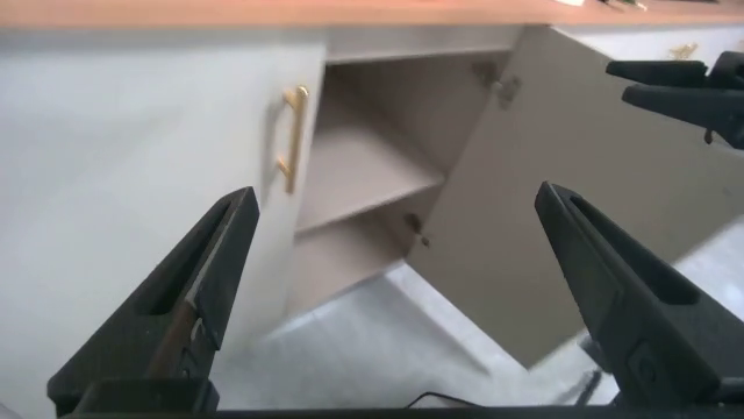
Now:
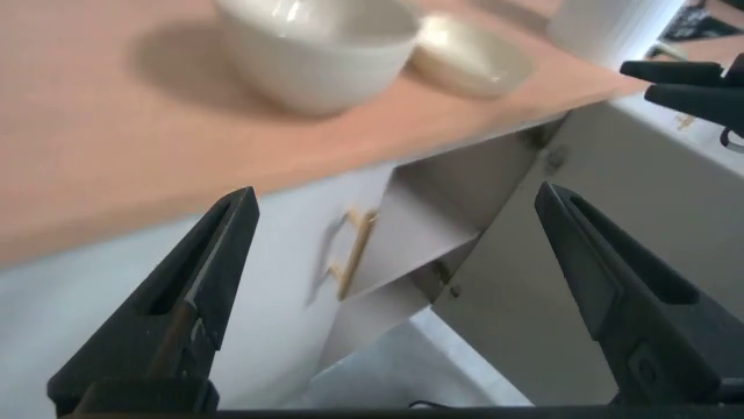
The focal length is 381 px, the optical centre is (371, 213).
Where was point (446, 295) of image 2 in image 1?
[419, 245]
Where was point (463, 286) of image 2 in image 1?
[434, 235]
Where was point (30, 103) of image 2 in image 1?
out of view
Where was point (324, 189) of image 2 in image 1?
[253, 56]
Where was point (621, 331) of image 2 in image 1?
on the gripper
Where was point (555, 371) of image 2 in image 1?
[519, 311]
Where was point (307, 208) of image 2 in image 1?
[239, 77]
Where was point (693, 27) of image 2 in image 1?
out of view
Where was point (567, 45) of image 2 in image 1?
out of view
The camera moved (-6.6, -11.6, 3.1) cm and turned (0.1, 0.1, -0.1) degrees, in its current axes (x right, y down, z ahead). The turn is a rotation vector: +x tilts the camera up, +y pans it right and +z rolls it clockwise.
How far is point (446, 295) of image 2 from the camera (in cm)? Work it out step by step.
Same point in image 1: (419, 245)
Lens distortion: small
Corrected for the turn = (419, 245) rotated by (-0.1, -0.1, 0.1) degrees = (418, 246)
Shift in y = 246 - 295 = -49 px
Pixels from centre = 246 - 213 = 33 px
Depth = (focal length * move down - pixels from centre * move ahead) / shift = (381 * (-11.6) - 33 * 3.1) / (-49) = (-4419.6 - 102.3) / (-49) = -4521.9 / (-49) = 92.3 cm
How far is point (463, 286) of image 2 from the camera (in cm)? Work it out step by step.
Same point in image 1: (434, 235)
Lens distortion: small
Corrected for the turn = (434, 235) rotated by (-0.1, -0.1, 0.1) degrees = (433, 236)
Shift in y = 236 - 286 = -50 px
Pixels from centre = 236 - 213 = 23 px
Depth = (focal length * move down - pixels from centre * move ahead) / shift = (381 * (-11.6) - 23 * 3.1) / (-50) = (-4419.6 - 71.3) / (-50) = -4490.9 / (-50) = 89.8 cm
